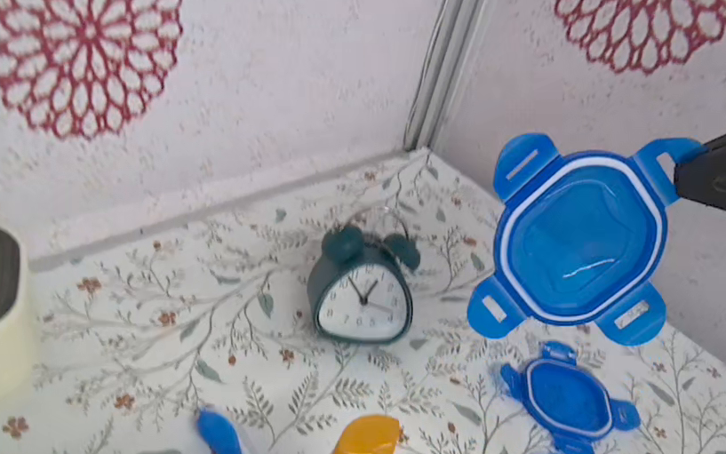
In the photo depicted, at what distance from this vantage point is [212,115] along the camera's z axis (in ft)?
2.00

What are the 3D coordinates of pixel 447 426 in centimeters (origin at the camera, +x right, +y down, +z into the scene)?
(6.8, 15.6, 47.7)

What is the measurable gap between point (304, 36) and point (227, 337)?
1.014 ft

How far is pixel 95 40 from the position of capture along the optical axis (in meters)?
0.49

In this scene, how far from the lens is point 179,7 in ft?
1.75

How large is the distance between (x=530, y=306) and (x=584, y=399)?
0.28 meters

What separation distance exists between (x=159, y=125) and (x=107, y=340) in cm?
20.2

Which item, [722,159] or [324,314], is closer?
[722,159]

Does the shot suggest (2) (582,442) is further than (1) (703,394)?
No

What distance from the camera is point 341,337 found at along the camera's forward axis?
498mm

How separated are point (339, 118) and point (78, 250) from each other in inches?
13.56

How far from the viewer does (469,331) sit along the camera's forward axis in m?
0.57

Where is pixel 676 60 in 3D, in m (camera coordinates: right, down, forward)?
(0.309, -0.147, 0.656)

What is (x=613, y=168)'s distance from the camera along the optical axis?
297 millimetres

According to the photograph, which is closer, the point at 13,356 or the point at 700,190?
the point at 700,190

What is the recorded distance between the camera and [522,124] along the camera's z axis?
31.15 inches

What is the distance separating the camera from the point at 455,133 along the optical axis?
863mm
